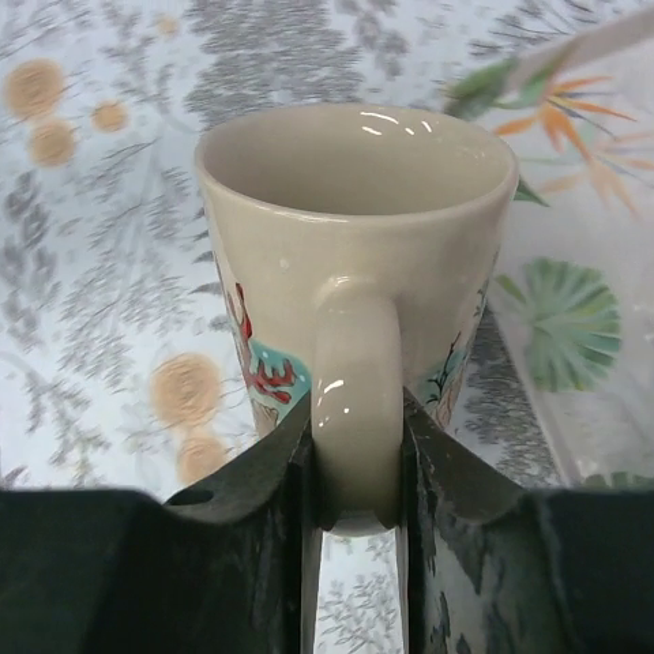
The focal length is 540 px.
If fog creeps into the image from the bottom edge, which of the cream mug seen at x=331, y=239 or the handle seen at x=359, y=348 is swallowed first?

the handle

Scanning the photo from top to bottom, do you reach the cream mug seen at x=331, y=239 before the handle seen at x=359, y=348?

yes

